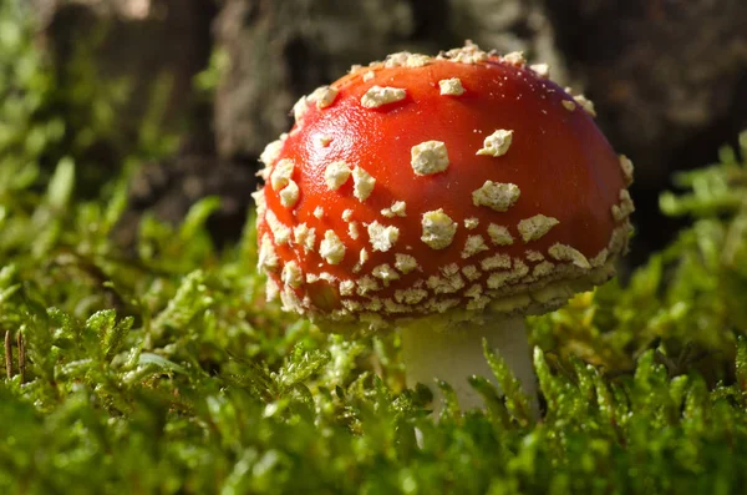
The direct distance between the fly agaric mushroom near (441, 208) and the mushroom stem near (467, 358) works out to 3.4 cm.
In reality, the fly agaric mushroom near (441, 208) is 5.9 cm wide.
